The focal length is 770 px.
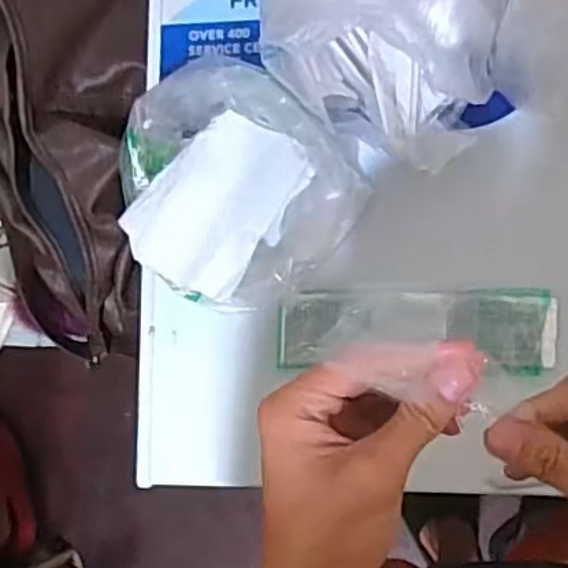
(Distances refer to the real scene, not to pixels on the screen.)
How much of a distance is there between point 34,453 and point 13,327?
0.745 meters

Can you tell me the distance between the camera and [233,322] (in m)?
0.611

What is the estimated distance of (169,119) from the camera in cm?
58.2

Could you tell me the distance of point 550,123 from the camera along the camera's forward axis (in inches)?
22.02

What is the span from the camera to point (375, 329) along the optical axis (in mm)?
564

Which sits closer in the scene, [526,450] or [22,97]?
[526,450]

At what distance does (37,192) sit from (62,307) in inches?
5.12

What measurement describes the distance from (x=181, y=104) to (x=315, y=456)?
336mm

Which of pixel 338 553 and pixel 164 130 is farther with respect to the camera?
pixel 164 130

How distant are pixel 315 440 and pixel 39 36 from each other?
417mm

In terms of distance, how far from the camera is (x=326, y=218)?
1.792 ft

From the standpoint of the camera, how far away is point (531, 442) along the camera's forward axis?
0.332 metres

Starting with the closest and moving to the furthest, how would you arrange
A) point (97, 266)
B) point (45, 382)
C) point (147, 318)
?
point (147, 318) → point (97, 266) → point (45, 382)

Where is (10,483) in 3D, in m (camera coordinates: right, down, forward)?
(-0.503, 0.368, 1.415)

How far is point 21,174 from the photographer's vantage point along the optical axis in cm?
64.7

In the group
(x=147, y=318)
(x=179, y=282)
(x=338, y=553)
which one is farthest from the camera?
(x=147, y=318)

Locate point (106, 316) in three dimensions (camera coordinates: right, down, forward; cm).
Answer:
(-16.4, 3.1, 71.6)

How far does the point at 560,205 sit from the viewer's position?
57.1cm

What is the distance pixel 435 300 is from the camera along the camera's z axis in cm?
57.2

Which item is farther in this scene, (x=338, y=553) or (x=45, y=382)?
(x=45, y=382)

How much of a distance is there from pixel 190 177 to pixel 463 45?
0.207 metres

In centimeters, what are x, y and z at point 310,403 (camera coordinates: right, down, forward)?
(1.2, 5.3, 34.1)

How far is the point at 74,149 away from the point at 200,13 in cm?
14.9
